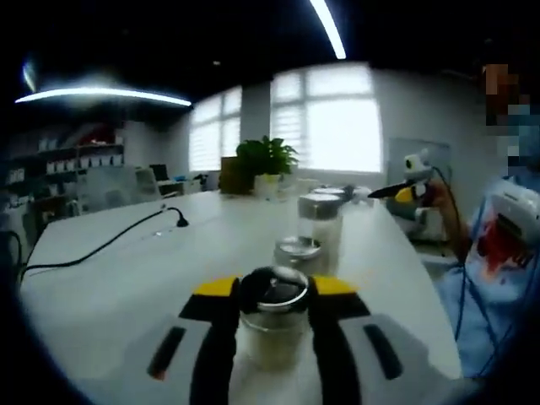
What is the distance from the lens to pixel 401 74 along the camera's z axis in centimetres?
163.8

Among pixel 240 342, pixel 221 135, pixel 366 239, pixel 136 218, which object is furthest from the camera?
pixel 221 135

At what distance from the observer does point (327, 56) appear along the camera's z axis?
2.097m

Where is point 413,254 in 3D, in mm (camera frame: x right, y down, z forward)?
(298, 116, 276)

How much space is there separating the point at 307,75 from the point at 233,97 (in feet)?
5.310

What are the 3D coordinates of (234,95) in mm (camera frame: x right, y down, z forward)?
(-839, -2171, 3142)

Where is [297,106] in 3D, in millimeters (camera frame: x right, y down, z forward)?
(370, -1507, 2549)

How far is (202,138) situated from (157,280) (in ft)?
13.562

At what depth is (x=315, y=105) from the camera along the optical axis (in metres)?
2.409

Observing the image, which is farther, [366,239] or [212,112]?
[212,112]

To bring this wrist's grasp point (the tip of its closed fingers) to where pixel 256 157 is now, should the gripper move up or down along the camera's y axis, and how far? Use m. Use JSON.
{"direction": "up", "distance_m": 0.300}

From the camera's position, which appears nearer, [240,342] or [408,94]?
[240,342]

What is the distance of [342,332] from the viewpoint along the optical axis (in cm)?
4.9

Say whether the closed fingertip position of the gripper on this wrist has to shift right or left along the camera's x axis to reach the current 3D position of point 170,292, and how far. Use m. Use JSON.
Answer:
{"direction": "left", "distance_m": 0.142}

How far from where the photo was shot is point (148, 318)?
129 millimetres

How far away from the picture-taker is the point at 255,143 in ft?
3.350

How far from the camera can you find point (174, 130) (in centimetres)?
428.3

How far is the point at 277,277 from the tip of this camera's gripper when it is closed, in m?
0.019

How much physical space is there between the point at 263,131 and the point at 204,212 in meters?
2.566

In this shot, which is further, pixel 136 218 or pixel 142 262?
pixel 136 218

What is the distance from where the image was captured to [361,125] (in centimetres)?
214.0

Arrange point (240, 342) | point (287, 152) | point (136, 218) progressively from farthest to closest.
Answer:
point (287, 152), point (136, 218), point (240, 342)

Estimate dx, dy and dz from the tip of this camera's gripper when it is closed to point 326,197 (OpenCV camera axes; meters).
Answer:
(0.074, -0.055, 0.112)

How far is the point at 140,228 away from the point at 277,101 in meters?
2.920

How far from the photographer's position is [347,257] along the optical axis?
11.97 inches

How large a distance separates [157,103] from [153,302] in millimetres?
5333

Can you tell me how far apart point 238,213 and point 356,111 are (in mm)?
2394
